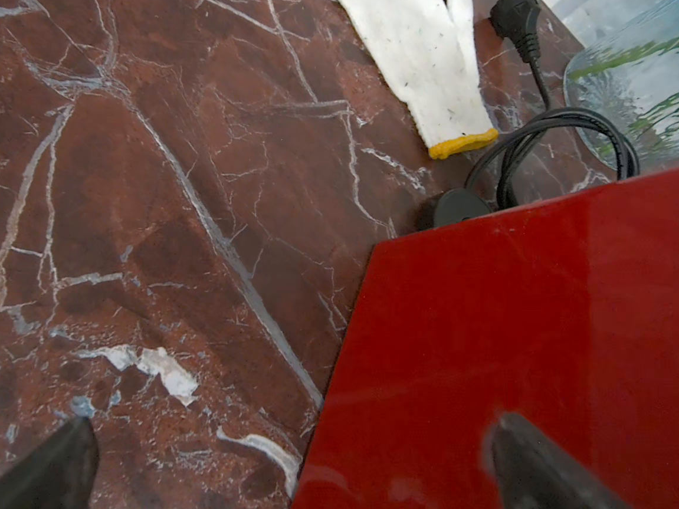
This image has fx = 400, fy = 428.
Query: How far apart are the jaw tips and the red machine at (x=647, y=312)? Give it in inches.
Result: 4.3
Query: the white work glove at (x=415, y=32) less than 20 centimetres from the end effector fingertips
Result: No
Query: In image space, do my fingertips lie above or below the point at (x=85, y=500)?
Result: Above
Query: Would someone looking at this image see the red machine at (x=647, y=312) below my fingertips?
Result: No
